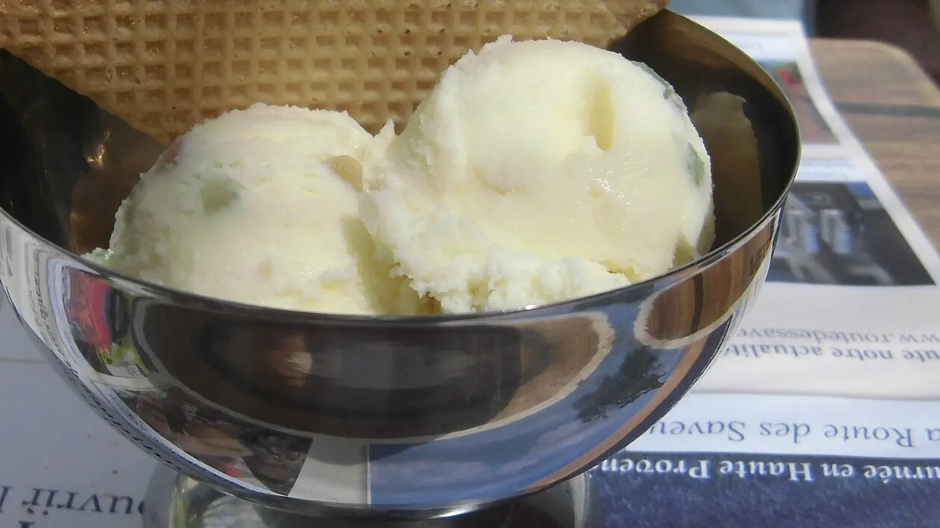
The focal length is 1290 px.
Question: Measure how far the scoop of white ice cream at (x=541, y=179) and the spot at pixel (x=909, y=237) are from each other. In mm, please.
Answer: About 113 mm.

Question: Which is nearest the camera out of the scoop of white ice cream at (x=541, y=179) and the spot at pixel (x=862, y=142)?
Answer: The scoop of white ice cream at (x=541, y=179) is closer to the camera.

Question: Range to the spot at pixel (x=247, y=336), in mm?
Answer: It's about 130 mm away.

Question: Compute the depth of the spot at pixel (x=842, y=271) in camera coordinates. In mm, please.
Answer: It's 238 mm away.

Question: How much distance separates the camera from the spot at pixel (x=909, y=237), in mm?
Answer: Close to 246 mm.

